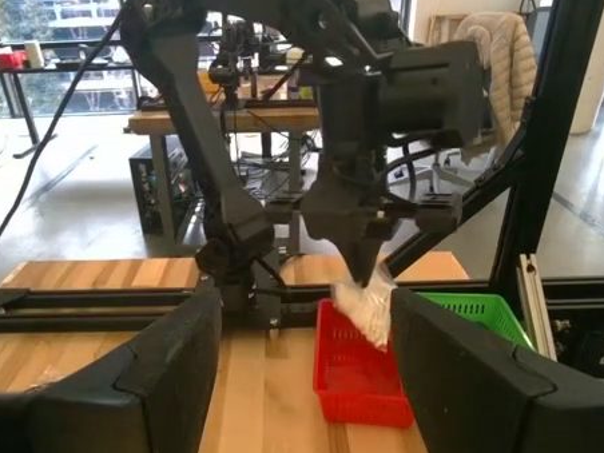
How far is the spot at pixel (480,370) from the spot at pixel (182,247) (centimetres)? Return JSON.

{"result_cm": 235.6}

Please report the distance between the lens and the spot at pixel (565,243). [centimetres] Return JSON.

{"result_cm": 233.1}

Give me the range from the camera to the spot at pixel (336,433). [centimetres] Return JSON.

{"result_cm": 44.2}

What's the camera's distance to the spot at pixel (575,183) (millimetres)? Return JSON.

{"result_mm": 3024}

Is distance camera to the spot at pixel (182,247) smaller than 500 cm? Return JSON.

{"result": true}

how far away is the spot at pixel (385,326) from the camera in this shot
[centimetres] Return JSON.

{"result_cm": 44.5}

